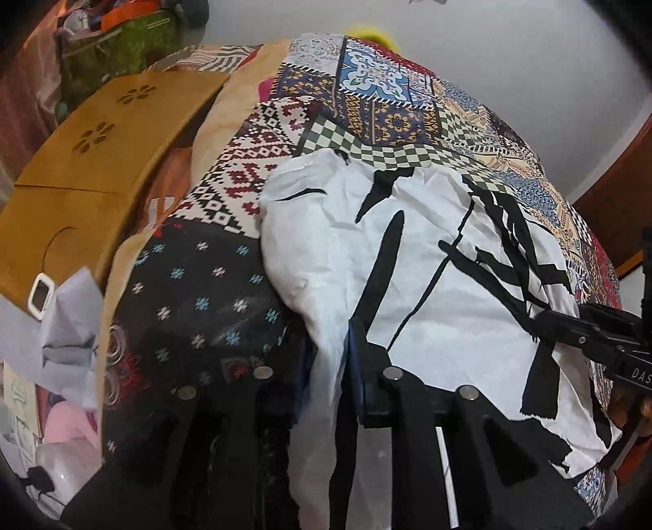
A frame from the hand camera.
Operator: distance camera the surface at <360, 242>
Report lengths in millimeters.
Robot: 126 mm.
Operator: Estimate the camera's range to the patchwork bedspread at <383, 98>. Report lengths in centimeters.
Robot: 35.0 cm.
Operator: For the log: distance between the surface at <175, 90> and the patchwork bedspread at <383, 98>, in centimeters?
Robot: 36.7 cm.
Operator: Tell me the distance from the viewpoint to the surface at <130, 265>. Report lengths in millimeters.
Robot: 104 mm.
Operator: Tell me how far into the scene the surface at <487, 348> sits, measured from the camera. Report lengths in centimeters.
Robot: 11.1 cm.
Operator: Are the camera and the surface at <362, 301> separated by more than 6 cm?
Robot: Yes.
